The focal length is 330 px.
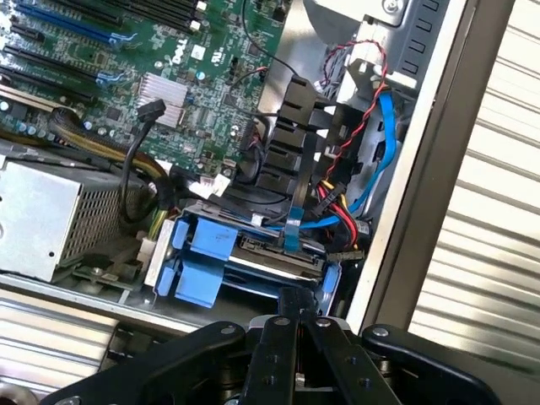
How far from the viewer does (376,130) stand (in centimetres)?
28.7

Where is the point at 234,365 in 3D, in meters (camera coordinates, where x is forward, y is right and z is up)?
(0.100, -0.011, -0.048)

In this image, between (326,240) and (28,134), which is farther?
(28,134)

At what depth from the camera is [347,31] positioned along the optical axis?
29.6cm

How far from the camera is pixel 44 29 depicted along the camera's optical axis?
1.067 feet

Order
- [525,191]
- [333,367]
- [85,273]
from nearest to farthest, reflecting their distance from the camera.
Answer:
[333,367] → [85,273] → [525,191]

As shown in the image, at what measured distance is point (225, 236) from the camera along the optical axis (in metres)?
0.218

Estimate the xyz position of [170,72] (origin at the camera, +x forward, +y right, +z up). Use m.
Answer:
(0.342, -0.103, 0.139)

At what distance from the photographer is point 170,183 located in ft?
0.943

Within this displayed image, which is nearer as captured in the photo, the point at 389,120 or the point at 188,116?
the point at 389,120

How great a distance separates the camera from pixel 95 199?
22.4cm

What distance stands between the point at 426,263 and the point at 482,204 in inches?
9.93

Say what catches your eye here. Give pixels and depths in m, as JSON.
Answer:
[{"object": "disk", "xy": [278, 256], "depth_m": 0.229}]

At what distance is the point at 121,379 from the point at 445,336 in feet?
1.445

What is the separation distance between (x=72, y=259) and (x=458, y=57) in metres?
0.288

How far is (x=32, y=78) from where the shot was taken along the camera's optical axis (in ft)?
1.055

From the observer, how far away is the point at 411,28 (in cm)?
28.4
